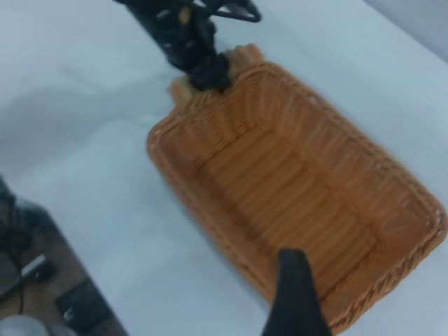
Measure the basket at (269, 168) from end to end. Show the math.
True size ≈ 29.3 cm
Opposite edges: (197, 95), (391, 290)
Size in pixels = √((391 - 197)² + (290 - 95)²) = 275 px
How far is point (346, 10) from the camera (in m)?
0.677
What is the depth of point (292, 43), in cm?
65.4
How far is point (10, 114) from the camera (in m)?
0.623
